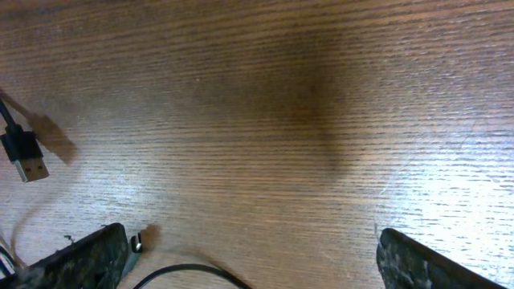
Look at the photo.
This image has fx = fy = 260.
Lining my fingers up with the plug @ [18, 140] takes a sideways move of 13.7 centimetres left.
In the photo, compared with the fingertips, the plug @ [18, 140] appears higher.
